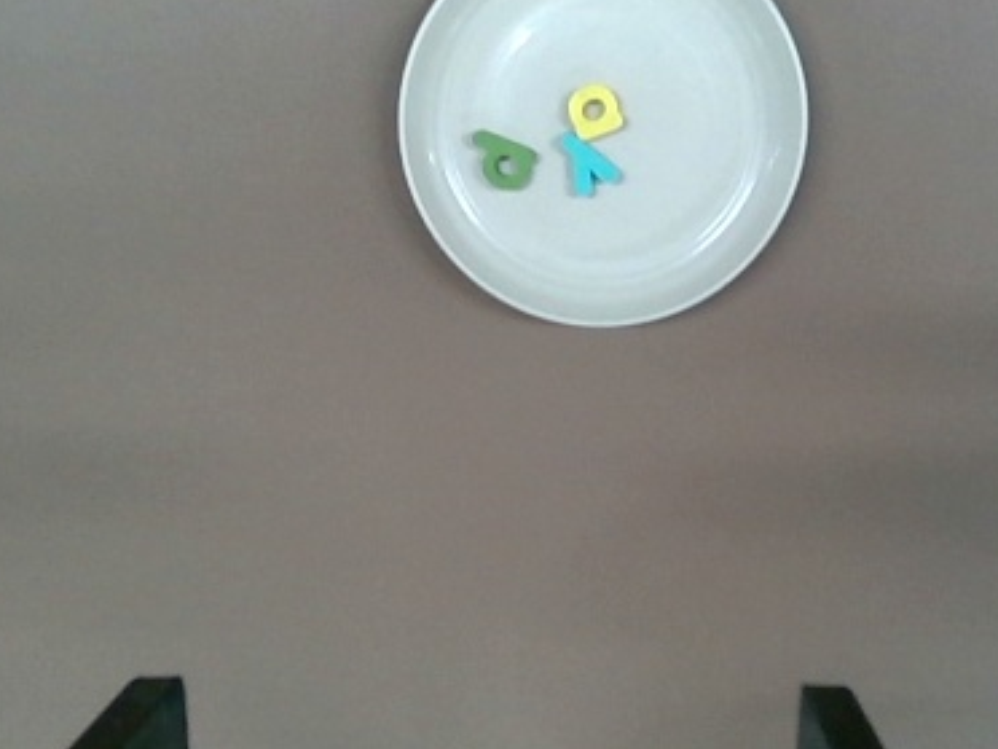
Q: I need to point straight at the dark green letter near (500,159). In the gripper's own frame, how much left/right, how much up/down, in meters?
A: To line the gripper up with the dark green letter near (500,159) in its own frame, it should move 0.021 meters left and 0.102 meters up.
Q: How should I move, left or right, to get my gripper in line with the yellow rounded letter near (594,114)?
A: Should be right.
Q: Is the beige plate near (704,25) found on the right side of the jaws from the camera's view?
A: yep
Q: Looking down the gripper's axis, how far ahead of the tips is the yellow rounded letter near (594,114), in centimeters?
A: Something like 37.6 centimeters.
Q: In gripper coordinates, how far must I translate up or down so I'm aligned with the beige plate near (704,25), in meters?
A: The up/down move of the end effector in its own frame that lines it up with the beige plate near (704,25) is 0.167 meters up.
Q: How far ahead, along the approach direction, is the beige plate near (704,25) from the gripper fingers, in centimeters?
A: Roughly 36.5 centimeters ahead of the tips.
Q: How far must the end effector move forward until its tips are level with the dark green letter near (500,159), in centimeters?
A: Estimated 37.6 centimeters.
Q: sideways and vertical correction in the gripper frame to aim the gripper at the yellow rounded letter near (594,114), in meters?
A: It's 0.026 meters right and 0.125 meters up in the gripper's frame.
